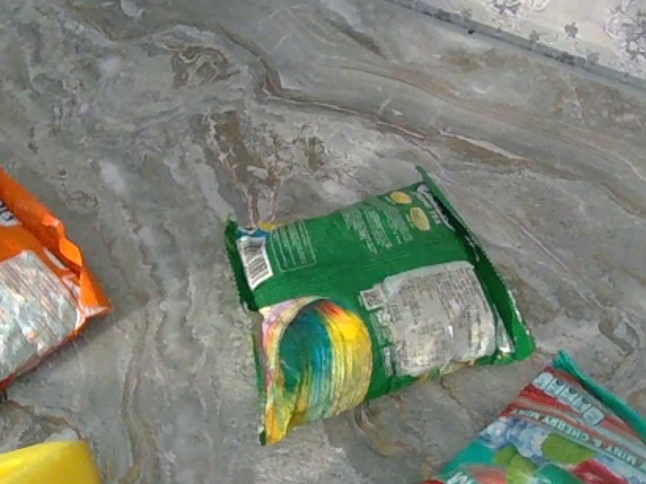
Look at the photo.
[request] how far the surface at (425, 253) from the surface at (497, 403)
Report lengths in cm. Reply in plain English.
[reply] Measured point to point, the surface at (425, 253) and the surface at (497, 403) are 9 cm apart.
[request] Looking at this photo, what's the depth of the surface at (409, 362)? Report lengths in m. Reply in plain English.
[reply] Relative to the camera, the surface at (409, 362) sits at a depth of 0.32 m.
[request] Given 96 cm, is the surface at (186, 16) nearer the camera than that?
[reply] yep
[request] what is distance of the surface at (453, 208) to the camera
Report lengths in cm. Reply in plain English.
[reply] The surface at (453, 208) appears at a camera distance of 38 cm.
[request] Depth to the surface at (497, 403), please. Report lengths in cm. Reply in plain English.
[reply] Along the camera's viewing axis, the surface at (497, 403) is 34 cm out.
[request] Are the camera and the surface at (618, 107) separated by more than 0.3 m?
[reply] yep
